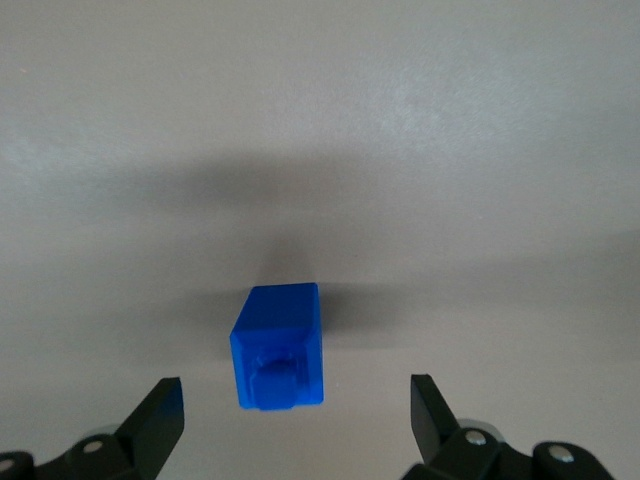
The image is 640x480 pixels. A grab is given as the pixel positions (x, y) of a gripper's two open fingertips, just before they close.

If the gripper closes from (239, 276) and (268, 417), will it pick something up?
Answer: Yes

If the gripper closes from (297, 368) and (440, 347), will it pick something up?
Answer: No

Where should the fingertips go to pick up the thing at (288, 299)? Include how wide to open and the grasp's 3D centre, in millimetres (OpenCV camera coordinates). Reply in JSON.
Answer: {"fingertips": [[222, 353], [343, 345]], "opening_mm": 69, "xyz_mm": [-24, 62, 217]}

